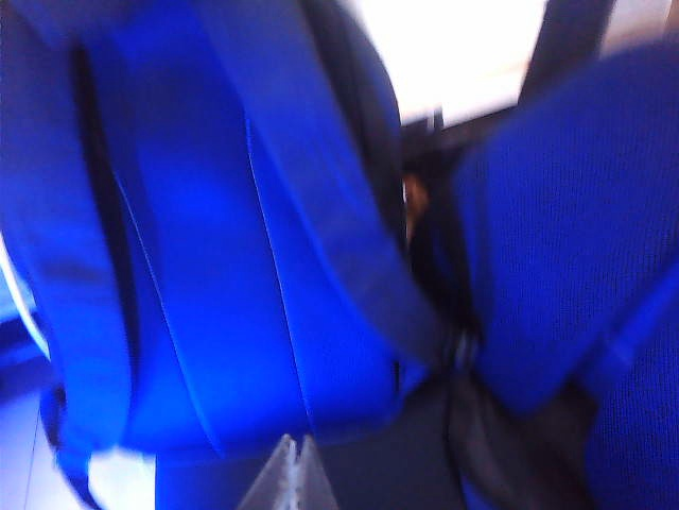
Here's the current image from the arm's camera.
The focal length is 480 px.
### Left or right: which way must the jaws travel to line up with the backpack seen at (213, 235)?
left

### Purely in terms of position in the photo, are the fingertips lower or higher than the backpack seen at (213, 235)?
lower

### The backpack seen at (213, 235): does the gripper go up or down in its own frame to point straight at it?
down

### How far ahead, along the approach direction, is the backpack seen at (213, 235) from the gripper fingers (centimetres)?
26.2 cm

